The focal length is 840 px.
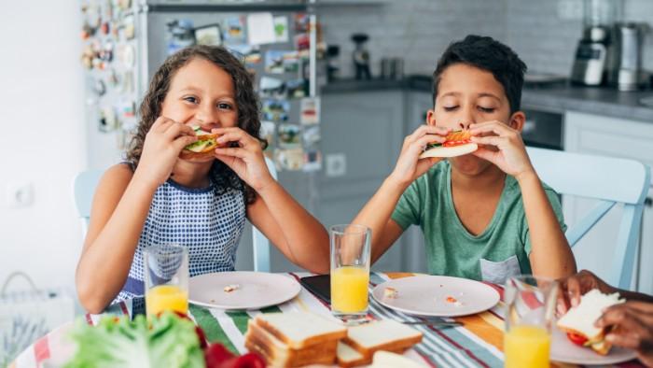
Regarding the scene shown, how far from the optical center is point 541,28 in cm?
399

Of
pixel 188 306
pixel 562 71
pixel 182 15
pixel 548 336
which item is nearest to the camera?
pixel 548 336

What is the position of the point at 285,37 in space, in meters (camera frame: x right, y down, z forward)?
(-0.14, -0.51, 2.92)

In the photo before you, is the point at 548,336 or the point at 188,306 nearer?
the point at 548,336

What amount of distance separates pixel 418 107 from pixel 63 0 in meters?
1.53

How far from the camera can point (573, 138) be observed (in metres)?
3.08

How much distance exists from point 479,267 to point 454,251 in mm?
78

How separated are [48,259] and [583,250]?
204 centimetres

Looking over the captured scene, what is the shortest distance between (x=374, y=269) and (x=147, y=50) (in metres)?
1.65

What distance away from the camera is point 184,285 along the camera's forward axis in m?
1.26

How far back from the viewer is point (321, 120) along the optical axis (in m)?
3.60

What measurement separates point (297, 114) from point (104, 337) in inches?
82.5

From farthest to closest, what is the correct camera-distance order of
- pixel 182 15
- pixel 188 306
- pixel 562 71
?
pixel 562 71, pixel 182 15, pixel 188 306

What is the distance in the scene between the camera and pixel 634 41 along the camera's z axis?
11.1 ft

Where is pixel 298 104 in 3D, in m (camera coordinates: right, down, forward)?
(-0.10, -0.28, 2.99)

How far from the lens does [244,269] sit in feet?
9.20

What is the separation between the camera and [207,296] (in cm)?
145

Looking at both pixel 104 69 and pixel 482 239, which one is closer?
pixel 482 239

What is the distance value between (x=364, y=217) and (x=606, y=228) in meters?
1.50

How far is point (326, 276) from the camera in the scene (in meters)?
1.59

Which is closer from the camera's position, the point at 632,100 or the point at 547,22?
the point at 632,100

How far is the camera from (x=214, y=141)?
172 cm

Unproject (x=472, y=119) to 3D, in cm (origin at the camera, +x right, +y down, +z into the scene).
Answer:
(32, -14, 183)
